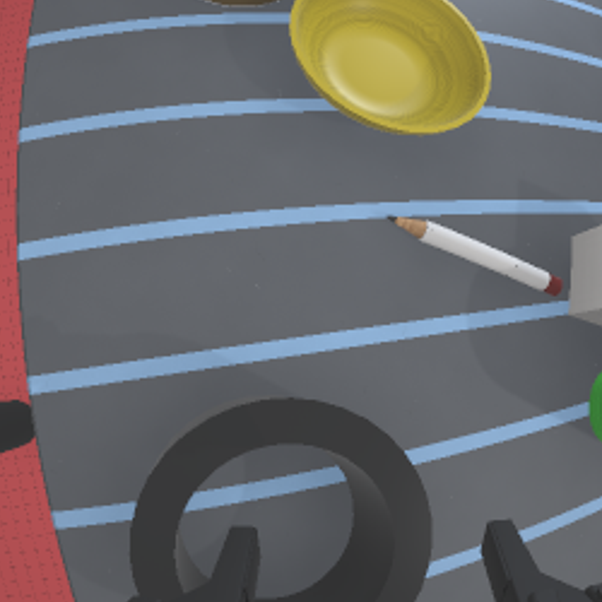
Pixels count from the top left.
Does the bowl at 388,51 appear deeper in the image than the spot at pixel 256,355?
yes
Please determine how far apart the bowl at 388,51 and the pen at 480,254 are.
12.0cm
Which one is farther, camera-wise: the spot at pixel 10,290 or the spot at pixel 494,398?
the spot at pixel 10,290
What's the straight distance from the spot at pixel 10,290 over to the spot at pixel 254,210?
86.4cm
